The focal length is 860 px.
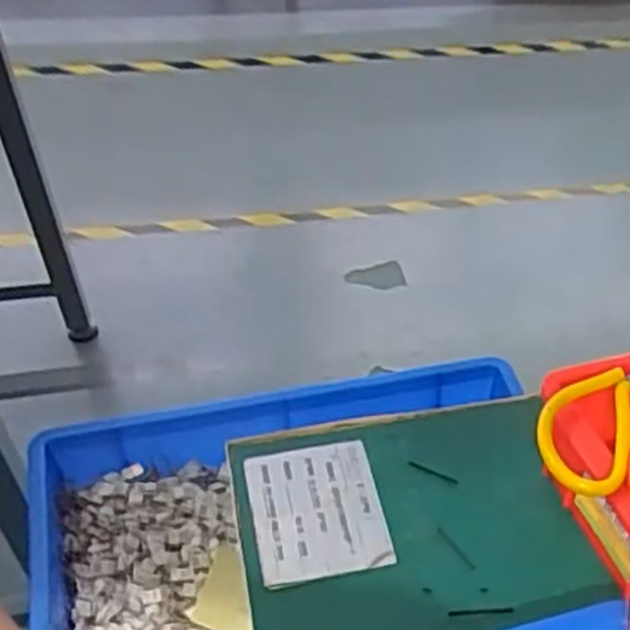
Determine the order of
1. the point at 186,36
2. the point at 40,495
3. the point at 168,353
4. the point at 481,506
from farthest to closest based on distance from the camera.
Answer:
the point at 186,36 > the point at 168,353 > the point at 40,495 > the point at 481,506

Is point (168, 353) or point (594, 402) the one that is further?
point (168, 353)

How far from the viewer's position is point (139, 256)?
160.2cm

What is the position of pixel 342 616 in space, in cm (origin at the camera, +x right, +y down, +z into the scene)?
(1.1, 13.3, 36.9)

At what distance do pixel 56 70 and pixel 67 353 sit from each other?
0.558 metres

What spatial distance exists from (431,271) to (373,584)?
125.4 centimetres

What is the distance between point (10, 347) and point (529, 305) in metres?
0.895

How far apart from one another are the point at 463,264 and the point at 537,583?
1.283 meters

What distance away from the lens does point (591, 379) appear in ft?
1.202

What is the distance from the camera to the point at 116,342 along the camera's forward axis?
5.269 ft

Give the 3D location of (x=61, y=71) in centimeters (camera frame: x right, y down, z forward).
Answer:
(-43.2, -41.2, 172.9)

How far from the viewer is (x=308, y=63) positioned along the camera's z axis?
1.850 meters

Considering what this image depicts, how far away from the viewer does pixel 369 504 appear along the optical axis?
16.04 inches

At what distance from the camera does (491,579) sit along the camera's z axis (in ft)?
1.217

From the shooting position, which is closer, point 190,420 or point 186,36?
point 190,420

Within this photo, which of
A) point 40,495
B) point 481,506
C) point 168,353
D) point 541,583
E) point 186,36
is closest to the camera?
point 541,583

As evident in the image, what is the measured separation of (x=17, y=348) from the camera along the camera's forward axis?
4.828 ft

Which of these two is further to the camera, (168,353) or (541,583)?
(168,353)

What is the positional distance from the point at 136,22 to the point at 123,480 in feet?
4.204

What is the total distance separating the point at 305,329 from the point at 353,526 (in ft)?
4.028

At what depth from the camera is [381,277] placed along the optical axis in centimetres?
159.6

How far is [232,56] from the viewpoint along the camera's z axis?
1.817 m

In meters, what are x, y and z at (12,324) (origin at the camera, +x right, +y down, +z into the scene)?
(-0.447, 0.027, 1.426)
